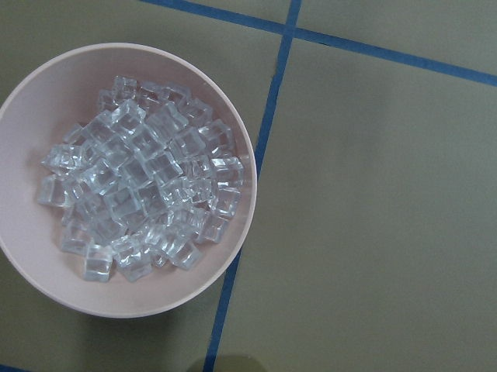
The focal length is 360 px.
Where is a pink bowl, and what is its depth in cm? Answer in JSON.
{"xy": [56, 97], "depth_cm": 28.8}
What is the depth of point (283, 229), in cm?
36.0
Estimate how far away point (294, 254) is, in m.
0.361
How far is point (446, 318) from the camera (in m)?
0.364
